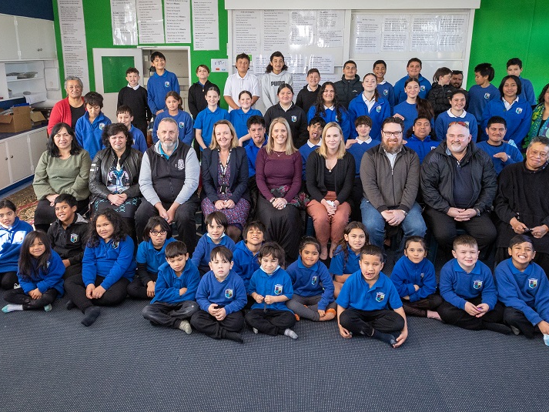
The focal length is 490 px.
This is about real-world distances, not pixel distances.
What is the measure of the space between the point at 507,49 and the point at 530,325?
5023 millimetres

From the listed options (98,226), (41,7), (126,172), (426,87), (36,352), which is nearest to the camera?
(36,352)

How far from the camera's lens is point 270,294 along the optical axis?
3199 millimetres

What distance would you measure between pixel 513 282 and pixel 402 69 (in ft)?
15.0

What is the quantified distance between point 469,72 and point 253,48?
10.3 feet

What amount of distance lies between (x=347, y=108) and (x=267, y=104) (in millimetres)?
1192

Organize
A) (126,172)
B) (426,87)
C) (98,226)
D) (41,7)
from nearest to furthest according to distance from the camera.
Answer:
(98,226), (126,172), (426,87), (41,7)

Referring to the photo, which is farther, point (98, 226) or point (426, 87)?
point (426, 87)

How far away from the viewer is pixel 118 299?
11.5 ft

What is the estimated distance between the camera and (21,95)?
7.11 m

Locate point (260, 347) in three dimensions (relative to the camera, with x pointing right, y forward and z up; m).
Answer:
(-0.08, 2.98, -0.86)

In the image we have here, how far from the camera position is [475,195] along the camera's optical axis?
388 centimetres

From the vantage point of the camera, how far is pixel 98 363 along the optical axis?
2.84 metres

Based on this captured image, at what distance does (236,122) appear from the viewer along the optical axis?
5.25 m

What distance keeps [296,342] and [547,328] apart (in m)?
1.57

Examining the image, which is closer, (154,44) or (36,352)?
(36,352)

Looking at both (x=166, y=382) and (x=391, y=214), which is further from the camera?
(x=391, y=214)

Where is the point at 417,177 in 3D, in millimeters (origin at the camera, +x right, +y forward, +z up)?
(1196, 4003, 238)

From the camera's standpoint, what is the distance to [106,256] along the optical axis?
3600 millimetres

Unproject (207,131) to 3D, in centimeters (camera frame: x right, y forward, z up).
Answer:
(-72, 529, 80)

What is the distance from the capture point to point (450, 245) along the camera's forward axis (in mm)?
3801

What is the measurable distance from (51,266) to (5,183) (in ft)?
10.6

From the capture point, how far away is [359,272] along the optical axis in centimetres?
307
